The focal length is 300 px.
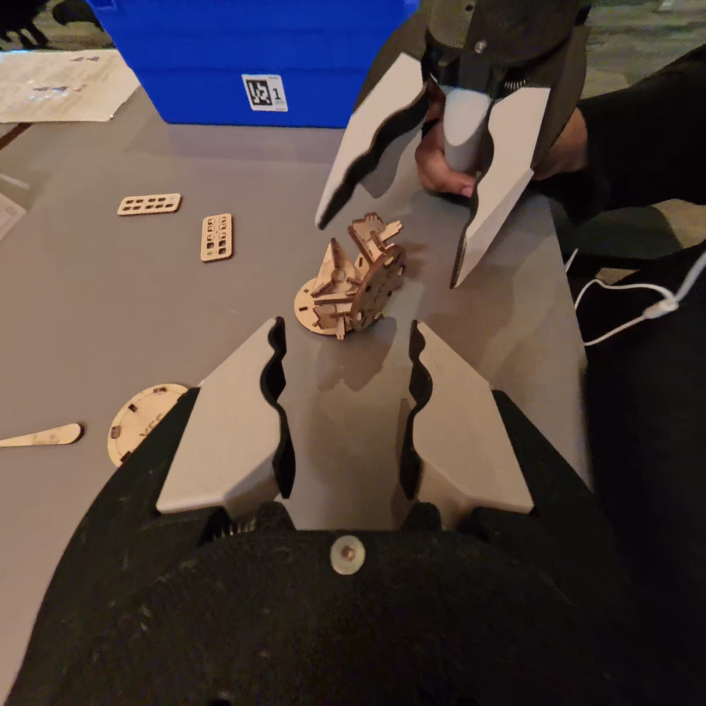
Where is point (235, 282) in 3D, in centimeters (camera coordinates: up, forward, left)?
(5.4, 22.8, 9.1)

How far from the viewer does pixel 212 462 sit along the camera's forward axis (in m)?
0.070

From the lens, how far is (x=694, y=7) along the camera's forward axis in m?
2.313

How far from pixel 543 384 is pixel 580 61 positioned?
0.535ft

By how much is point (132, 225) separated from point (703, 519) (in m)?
0.412

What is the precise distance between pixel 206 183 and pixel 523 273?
300 mm

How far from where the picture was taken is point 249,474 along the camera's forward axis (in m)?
0.067

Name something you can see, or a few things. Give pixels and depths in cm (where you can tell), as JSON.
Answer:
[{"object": "small wooden model", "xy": [351, 282], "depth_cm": 15.5}, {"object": "blue bin", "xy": [252, 57], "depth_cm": 27.8}, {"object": "white cable", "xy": [660, 309]}, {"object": "grey table", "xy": [114, 305], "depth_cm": 22.1}]

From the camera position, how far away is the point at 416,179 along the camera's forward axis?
0.920 feet

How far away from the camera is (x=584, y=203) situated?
0.246 m

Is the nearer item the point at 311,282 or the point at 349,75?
the point at 311,282

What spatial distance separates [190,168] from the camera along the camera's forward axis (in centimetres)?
30.4

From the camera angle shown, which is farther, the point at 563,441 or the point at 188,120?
the point at 188,120

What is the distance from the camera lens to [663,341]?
0.510 feet

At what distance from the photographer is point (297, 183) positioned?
285mm

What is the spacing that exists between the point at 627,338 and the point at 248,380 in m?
0.213

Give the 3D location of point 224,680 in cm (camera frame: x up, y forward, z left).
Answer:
(-4.2, 3.8, 1.7)

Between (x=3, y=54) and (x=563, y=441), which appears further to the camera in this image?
(x=3, y=54)
